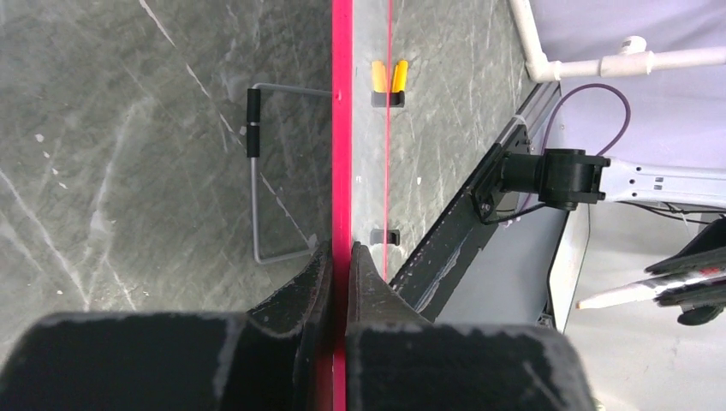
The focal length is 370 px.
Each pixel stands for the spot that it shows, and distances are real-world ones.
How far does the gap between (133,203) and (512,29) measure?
60.1 cm

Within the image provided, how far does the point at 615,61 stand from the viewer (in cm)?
56.1

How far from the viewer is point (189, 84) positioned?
0.265 m

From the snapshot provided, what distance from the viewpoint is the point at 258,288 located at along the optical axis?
330mm

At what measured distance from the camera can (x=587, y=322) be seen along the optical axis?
5.039 ft

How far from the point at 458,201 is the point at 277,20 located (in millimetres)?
353

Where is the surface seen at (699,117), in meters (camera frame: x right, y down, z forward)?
(0.605, -0.162, 0.656)

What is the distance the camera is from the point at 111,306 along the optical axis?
25.0cm

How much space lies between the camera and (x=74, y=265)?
232 millimetres

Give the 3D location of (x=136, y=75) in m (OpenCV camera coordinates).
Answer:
(-0.149, -0.087, 0.241)

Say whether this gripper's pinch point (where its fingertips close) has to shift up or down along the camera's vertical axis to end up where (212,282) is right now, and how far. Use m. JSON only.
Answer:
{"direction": "down", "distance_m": 0.043}

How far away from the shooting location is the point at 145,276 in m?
0.263

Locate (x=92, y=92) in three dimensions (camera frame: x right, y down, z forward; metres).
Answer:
(-0.167, -0.072, 0.226)

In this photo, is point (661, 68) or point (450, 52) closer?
point (450, 52)

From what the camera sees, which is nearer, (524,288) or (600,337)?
(524,288)

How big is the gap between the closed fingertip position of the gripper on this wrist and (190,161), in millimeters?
181

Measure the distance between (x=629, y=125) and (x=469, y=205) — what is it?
44.0cm

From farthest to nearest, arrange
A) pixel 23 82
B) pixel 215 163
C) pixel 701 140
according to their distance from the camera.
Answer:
pixel 701 140 → pixel 215 163 → pixel 23 82

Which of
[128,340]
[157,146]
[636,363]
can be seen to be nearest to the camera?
[128,340]

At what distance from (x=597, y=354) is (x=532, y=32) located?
1.560 metres

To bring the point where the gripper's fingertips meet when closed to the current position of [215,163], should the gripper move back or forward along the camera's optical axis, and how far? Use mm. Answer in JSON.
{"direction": "forward", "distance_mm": 138}

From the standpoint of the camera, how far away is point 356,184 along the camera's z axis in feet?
0.425

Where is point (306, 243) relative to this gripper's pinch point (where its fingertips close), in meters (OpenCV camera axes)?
(-0.048, 0.017, 0.211)

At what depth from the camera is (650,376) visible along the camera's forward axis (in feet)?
4.892

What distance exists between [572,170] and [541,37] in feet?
1.155

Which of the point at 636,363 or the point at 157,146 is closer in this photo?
the point at 157,146

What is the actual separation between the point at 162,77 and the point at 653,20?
74.4 centimetres
